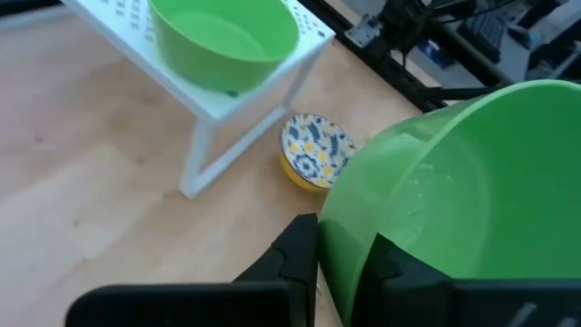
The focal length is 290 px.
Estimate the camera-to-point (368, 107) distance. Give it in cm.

61.9

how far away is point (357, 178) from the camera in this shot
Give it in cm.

9.2

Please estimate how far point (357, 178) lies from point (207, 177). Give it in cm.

30.7

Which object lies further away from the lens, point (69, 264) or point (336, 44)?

point (336, 44)

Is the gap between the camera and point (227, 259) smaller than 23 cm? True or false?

False

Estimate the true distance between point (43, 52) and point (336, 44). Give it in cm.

55.4

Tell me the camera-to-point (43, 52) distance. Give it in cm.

36.1

